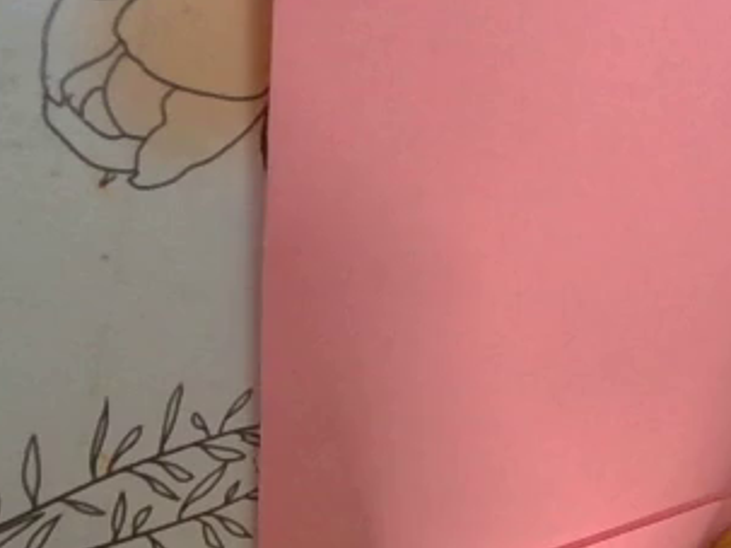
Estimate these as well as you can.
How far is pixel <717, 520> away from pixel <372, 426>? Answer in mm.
approximately 57 millimeters
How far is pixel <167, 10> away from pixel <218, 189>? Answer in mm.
approximately 13 millimeters
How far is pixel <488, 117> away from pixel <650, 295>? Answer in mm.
approximately 30 millimeters
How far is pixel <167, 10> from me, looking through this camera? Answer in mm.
approximately 65 millimeters
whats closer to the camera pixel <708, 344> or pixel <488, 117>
pixel <488, 117>
